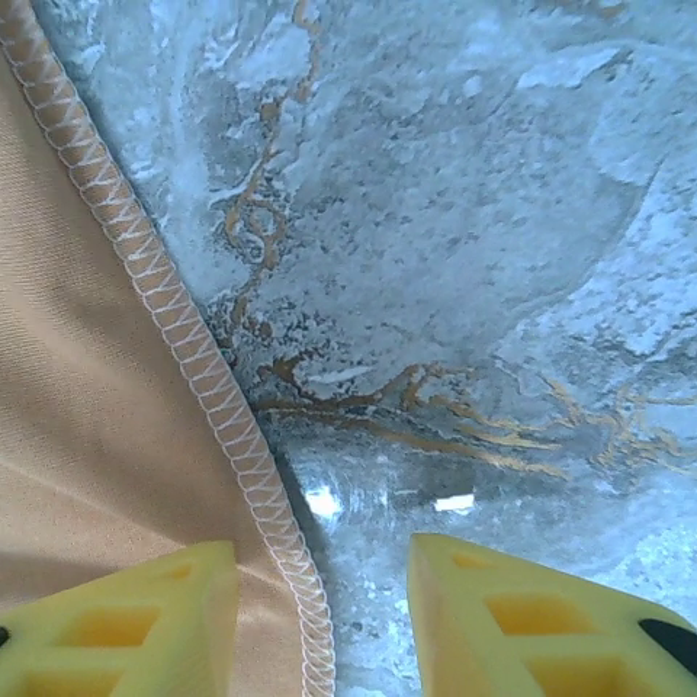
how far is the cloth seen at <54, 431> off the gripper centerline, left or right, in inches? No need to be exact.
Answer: 2in left
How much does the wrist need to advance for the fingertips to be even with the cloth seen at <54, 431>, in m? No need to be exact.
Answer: 0.01m
